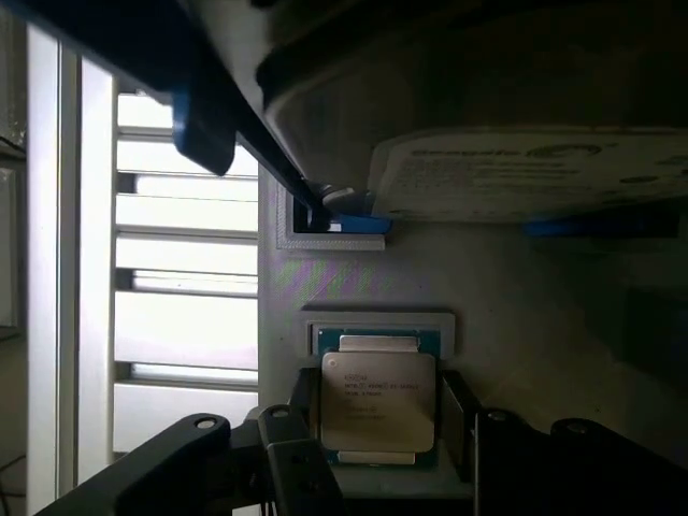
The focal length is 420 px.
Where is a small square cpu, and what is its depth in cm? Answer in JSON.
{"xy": [378, 392], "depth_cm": 15.3}
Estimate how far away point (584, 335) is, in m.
0.163
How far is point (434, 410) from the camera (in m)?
0.152
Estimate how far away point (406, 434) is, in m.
0.153
